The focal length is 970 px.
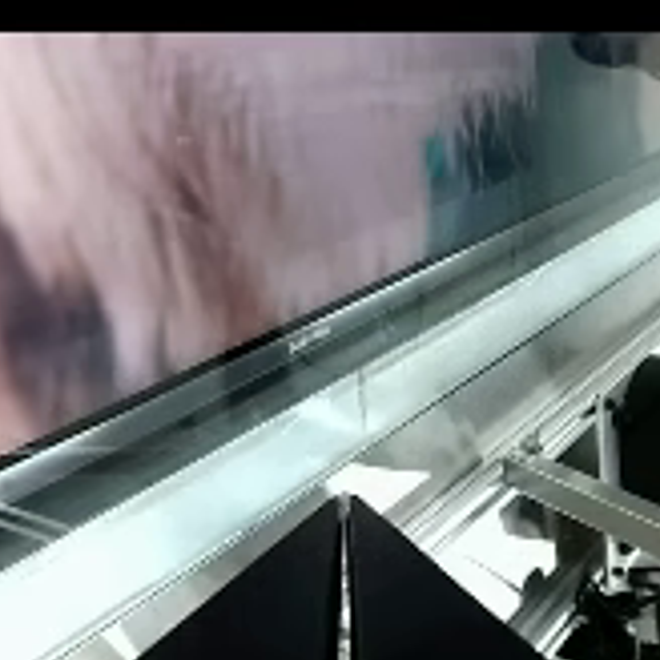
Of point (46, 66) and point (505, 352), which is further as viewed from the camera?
point (505, 352)

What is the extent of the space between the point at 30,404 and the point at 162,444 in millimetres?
61

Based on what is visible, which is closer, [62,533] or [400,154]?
[62,533]

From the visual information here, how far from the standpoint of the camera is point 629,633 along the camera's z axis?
65.3cm

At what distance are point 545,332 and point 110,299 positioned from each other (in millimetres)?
338

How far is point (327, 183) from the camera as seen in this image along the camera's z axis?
16.83 inches

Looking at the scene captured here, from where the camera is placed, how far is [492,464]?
53.7cm

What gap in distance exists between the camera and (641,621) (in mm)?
720

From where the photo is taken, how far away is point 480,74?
52.0 cm

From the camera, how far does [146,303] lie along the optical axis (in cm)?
35.2

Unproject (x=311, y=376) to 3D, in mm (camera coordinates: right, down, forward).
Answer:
(-8, 21, 430)

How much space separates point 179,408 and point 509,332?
9.87 inches

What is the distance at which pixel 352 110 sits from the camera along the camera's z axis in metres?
0.435

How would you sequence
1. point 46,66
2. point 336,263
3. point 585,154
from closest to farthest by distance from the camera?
point 46,66 → point 336,263 → point 585,154

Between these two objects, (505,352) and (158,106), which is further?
(505,352)

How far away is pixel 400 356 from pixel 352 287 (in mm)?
50

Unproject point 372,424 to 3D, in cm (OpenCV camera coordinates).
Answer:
(2.0, 4.6, 46.3)

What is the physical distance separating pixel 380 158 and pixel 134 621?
0.235 meters

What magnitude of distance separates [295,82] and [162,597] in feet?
0.701

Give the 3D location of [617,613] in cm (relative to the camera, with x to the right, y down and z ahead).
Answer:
(19.7, 19.4, 64.9)

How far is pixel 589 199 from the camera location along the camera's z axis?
0.646m

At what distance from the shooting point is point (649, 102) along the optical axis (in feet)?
2.328

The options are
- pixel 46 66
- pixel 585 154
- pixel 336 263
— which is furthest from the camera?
pixel 585 154
